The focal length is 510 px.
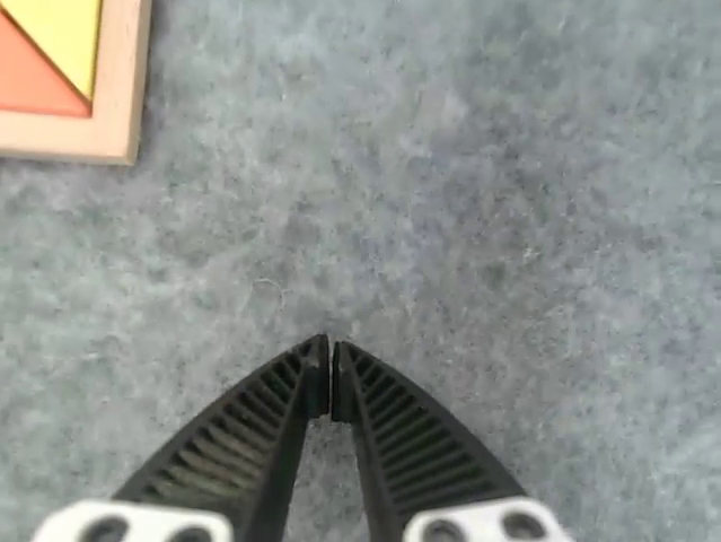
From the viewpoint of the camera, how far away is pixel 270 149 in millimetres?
138

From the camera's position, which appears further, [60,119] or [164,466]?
[60,119]

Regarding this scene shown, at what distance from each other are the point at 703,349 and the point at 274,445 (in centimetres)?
12.5

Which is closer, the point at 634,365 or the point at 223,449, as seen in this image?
the point at 223,449

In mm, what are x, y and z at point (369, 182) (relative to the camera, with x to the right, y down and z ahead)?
(2, -24, 140)

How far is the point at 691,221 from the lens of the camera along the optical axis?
5.86 inches

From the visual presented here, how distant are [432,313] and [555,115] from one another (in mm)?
67

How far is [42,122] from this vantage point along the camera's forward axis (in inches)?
4.89

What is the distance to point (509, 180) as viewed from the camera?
0.144 m

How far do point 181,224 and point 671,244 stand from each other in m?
0.136

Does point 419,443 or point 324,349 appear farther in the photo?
point 324,349

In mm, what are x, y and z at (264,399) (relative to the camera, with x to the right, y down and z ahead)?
(-19, 26, 104)

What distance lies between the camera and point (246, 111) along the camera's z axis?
13.8 cm

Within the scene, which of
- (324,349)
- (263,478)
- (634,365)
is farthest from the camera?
(634,365)

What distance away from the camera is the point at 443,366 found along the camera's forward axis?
5.43 inches

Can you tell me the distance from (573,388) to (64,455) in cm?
13.2

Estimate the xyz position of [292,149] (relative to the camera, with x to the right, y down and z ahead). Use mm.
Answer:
(-18, -33, 138)

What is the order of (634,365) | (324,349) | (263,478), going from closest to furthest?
(263,478) → (324,349) → (634,365)

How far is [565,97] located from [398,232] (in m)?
0.063

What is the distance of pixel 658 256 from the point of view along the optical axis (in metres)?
0.147

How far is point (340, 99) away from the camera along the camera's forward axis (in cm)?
14.1

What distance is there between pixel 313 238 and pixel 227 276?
0.080 feet

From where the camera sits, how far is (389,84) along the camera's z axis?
142mm
